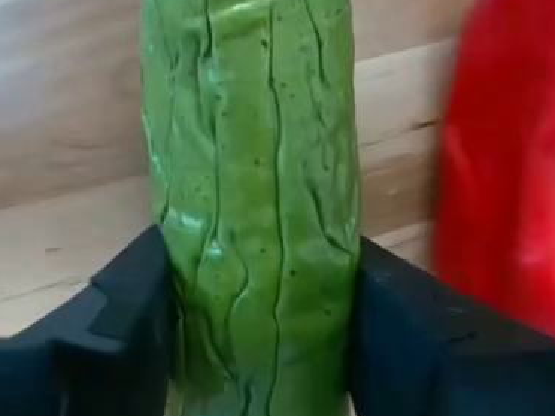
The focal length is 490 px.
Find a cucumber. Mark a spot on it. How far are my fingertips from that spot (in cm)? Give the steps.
Where the fingertips would meet: at (259, 246), depth ≈ 11.0 cm
Cucumber: at (246, 45), depth ≈ 7.4 cm
Forward = object depth - fingertip depth = 7.4 - 11.0 = -3.6 cm
Right of the fingertips ≈ -0.5 cm
Down from the fingertips ≈ -3.7 cm
Distance = √(forward² + right² + down²) = √((-3.6)² + (-0.5)² + (-3.7)²) = 5.2 cm
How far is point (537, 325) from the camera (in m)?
0.095
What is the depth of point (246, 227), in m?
0.079
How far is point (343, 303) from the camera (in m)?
0.083
